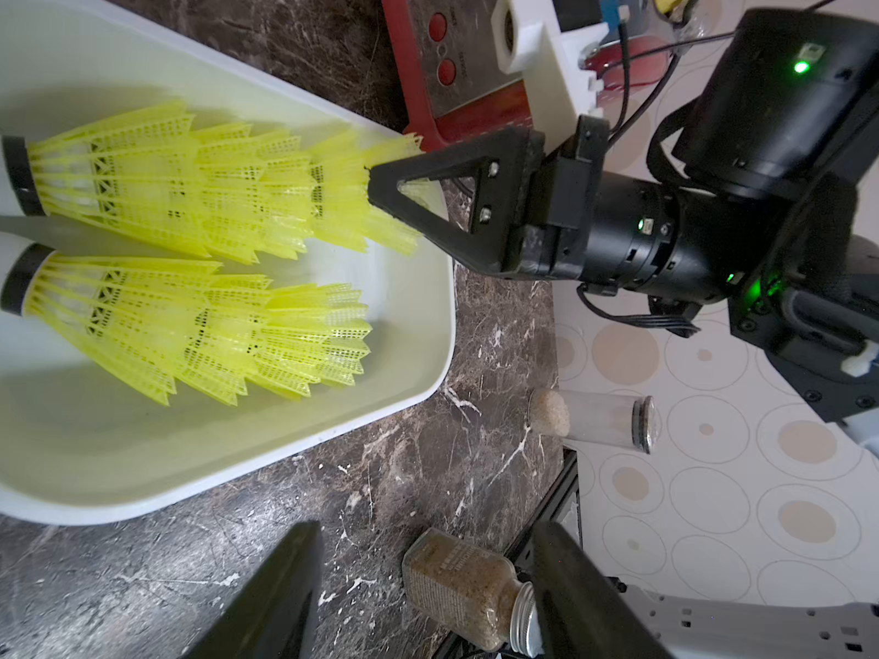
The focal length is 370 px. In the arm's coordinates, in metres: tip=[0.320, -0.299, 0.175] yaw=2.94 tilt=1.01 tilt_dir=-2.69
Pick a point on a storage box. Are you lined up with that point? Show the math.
Storage box: at (74, 457)
Going straight down, the gripper lands at: (244, 469)
Error right in the image ≈ -0.049 m
Error up in the image ≈ 0.008 m
Image right, in the arm's axes = (cos(yaw), sin(yaw)) = (cos(2.94), sin(2.94)) = (-0.980, 0.200)
Image up, in the arm's axes = (-sin(yaw), cos(yaw)) = (-0.200, -0.980)
Move = error right × image right + error up × image up = -0.049 × (-0.980, 0.200) + 0.008 × (-0.200, -0.980) = (0.046, -0.018) m
Goal = tip + move = (0.320, -0.299) + (0.046, -0.018) = (0.366, -0.317) m
Distance to move = √(0.046² + (-0.018)²) = 0.049 m
Lined up (within 0.02 m)? 0.049 ≥ 0.02, so no
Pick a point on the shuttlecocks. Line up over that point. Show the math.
Shuttlecocks: at (176, 193)
Going straight down, the gripper lands at: (244, 469)
Error right in the image ≈ -0.024 m
Error up in the image ≈ 0.108 m
Image right, in the arm's axes = (cos(yaw), sin(yaw)) = (cos(2.94), sin(2.94)) = (-0.980, 0.200)
Image up, in the arm's axes = (-sin(yaw), cos(yaw)) = (-0.200, -0.980)
Move = error right × image right + error up × image up = -0.024 × (-0.980, 0.200) + 0.108 × (-0.200, -0.980) = (0.002, -0.111) m
Goal = tip + move = (0.320, -0.299) + (0.002, -0.111) = (0.322, -0.410) m
Distance to move = √(0.002² + (-0.111)²) = 0.111 m
Lined up before moving (within 0.02 m)? 0.111 ≥ 0.02, so no
